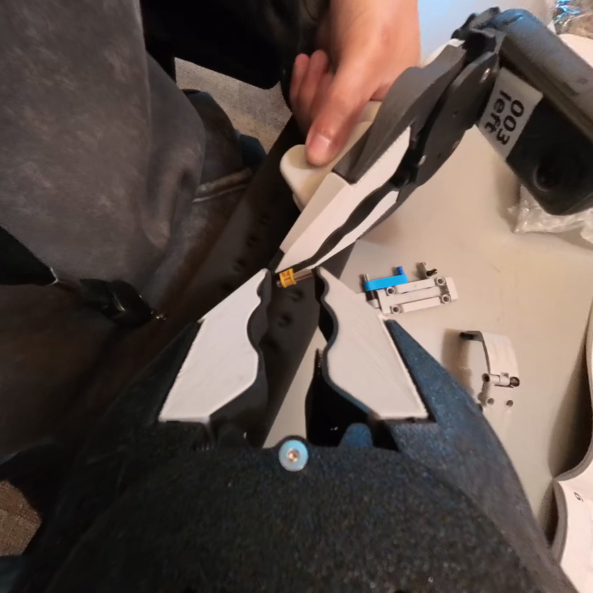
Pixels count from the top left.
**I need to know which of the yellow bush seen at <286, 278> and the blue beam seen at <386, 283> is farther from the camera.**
blue beam

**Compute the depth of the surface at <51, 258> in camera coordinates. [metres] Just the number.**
0.128

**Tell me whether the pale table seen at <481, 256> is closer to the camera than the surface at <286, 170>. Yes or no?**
No.

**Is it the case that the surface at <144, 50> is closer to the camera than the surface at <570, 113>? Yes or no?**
No.

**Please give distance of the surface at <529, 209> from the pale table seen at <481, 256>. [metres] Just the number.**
0.062

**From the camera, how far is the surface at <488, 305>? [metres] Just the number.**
0.229

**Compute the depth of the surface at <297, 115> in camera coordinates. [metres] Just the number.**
0.186

